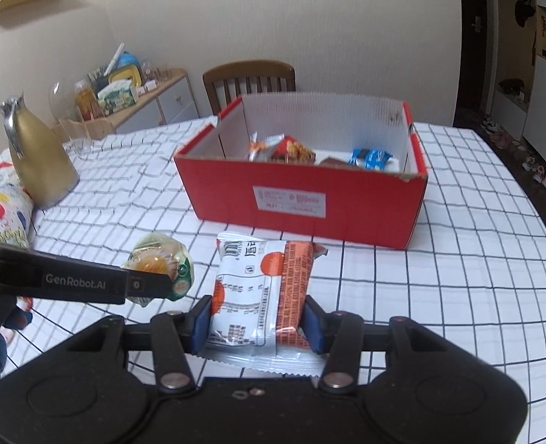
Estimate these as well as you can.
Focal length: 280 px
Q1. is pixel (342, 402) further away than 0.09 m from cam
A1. no

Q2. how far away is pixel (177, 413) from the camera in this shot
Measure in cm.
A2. 4.3 cm.

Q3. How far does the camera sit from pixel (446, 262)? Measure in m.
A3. The camera is 0.277 m from pixel (446, 262).

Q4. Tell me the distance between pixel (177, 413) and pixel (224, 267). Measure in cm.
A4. Around 10.3 cm.

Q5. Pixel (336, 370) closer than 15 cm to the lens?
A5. yes

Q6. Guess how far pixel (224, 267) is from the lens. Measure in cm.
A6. 14.5 cm from the camera.

